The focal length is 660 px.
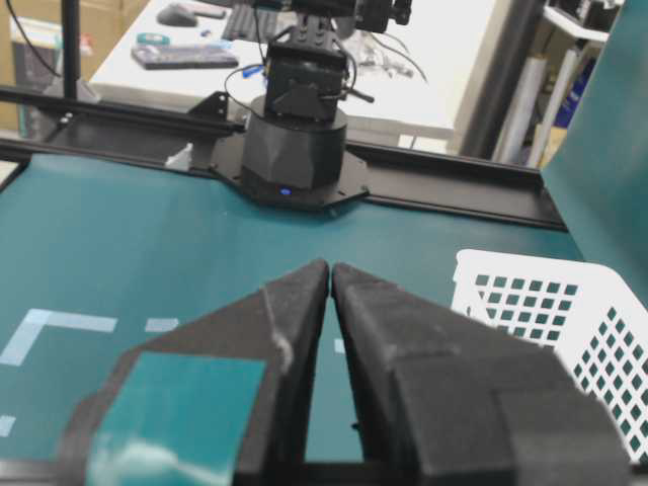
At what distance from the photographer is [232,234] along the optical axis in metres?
0.72

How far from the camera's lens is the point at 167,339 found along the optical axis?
0.10 metres

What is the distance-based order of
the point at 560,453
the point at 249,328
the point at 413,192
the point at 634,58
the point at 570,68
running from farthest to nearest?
the point at 570,68, the point at 413,192, the point at 634,58, the point at 249,328, the point at 560,453

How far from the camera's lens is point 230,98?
1.09 metres

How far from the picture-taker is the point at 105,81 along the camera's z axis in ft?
3.98

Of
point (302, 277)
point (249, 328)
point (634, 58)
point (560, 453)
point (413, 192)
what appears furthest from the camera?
point (413, 192)

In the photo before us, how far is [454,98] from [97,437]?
3.00m

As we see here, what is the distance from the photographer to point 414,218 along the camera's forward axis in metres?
0.83

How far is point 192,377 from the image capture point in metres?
0.08

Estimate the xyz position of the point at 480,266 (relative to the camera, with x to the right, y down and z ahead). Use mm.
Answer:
(129, 11, 530)

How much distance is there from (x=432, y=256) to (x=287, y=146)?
213mm

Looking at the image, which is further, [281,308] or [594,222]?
[594,222]

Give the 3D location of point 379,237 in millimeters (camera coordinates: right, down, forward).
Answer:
(69, -18, 776)

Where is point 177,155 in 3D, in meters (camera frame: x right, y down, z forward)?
(-0.174, -0.119, 0.804)

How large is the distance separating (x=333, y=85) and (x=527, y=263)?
1.125 ft

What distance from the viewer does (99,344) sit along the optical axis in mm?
541

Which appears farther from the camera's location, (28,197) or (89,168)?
(89,168)

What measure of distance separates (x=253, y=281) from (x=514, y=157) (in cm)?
244.3

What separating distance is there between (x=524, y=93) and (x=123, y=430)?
291.2 cm

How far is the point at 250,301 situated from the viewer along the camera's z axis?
0.382 ft

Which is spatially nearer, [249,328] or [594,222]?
[249,328]

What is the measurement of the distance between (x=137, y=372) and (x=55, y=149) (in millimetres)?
805

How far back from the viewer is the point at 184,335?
97 mm
